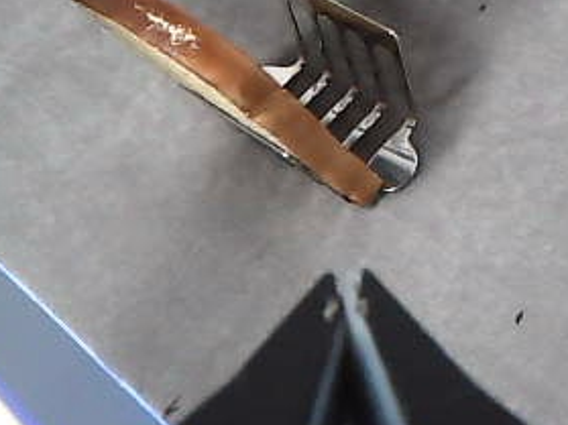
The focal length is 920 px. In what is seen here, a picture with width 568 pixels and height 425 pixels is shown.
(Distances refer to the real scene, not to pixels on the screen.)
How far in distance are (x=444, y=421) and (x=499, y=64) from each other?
14.72 inches

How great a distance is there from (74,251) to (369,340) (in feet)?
1.302

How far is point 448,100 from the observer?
442 millimetres

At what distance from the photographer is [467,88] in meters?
0.441

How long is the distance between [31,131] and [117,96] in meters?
0.054

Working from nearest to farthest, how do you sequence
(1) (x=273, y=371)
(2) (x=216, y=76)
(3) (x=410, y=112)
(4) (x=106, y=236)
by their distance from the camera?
1. (1) (x=273, y=371)
2. (2) (x=216, y=76)
3. (3) (x=410, y=112)
4. (4) (x=106, y=236)

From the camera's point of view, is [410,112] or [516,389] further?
[410,112]

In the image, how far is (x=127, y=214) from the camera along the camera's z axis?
0.484 metres

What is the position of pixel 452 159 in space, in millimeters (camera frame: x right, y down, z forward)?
(80, -25, 428)

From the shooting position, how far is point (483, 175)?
419mm

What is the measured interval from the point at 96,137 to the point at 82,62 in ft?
0.185

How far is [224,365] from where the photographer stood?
43.0 cm

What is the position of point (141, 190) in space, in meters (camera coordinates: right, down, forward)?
(-0.074, -0.012, 0.487)

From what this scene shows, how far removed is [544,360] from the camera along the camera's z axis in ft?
1.235

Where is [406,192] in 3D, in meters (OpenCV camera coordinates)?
(0.058, -0.009, 0.431)

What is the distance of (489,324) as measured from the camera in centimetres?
39.1

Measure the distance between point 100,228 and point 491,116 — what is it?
8.20 inches

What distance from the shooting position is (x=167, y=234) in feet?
1.542

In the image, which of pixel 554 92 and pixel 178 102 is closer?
pixel 554 92

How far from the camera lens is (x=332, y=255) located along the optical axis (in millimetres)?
432

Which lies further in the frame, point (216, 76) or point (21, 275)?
point (21, 275)

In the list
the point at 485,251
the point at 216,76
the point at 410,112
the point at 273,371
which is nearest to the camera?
the point at 273,371

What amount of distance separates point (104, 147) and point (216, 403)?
428 millimetres
